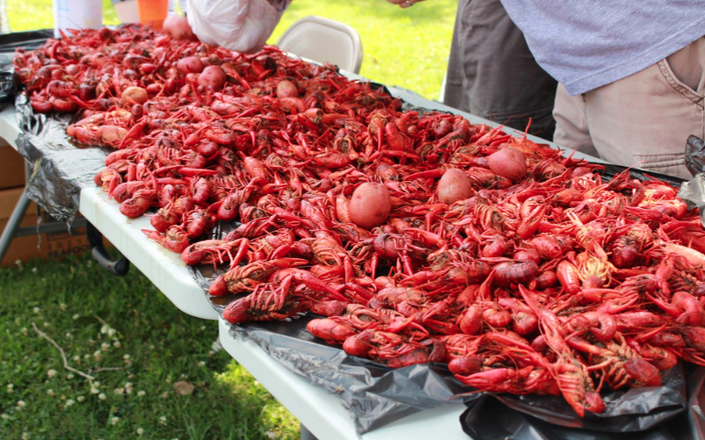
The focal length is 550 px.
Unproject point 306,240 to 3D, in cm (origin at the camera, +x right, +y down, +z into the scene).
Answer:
(-12, 5, 147)

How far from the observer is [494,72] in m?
3.30

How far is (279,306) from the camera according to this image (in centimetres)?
124

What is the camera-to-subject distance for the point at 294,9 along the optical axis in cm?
1029

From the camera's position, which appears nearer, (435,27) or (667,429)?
(667,429)

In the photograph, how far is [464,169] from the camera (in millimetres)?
1881

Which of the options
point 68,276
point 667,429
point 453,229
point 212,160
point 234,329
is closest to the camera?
point 667,429

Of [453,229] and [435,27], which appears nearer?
[453,229]

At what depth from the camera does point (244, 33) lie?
2707 mm

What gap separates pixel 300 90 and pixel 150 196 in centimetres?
102

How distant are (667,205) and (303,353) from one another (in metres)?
1.13

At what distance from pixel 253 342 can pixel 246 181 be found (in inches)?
28.7

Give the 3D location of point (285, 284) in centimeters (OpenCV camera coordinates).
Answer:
(-15, 15, 127)

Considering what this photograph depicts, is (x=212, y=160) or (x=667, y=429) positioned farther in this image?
(x=212, y=160)

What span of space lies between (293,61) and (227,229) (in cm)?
171

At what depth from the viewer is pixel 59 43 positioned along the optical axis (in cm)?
325

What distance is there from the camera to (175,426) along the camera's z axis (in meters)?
2.46

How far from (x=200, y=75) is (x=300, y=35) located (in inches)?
75.5

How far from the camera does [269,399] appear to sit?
8.56ft

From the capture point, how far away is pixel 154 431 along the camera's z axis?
7.88ft

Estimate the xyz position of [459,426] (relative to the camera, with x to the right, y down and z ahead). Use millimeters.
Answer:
(195, 375, 999)

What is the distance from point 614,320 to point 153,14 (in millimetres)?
4101

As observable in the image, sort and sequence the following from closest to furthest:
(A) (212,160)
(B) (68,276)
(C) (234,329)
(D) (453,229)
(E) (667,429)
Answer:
(E) (667,429) < (C) (234,329) < (D) (453,229) < (A) (212,160) < (B) (68,276)
